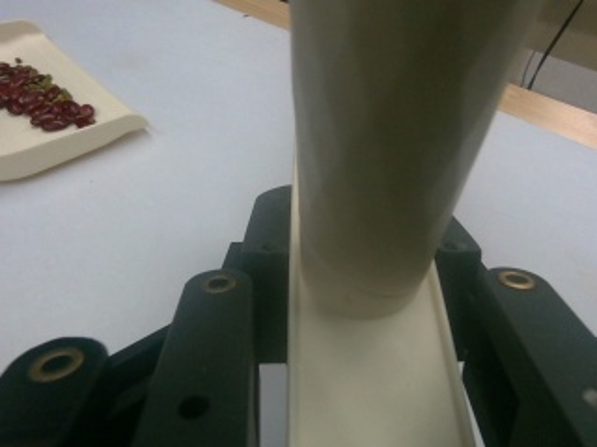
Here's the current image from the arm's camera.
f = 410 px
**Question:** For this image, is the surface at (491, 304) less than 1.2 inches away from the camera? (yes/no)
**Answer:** No

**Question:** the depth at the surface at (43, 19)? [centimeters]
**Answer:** The depth is 37.0 centimeters.

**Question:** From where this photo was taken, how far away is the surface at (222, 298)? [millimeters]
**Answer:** Close to 71 millimeters.

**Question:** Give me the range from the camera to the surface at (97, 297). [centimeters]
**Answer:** About 18.3 centimeters.

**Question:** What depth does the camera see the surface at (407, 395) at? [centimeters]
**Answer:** Roughly 6.7 centimeters from the viewpoint.

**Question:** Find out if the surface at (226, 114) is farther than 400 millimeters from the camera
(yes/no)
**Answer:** No

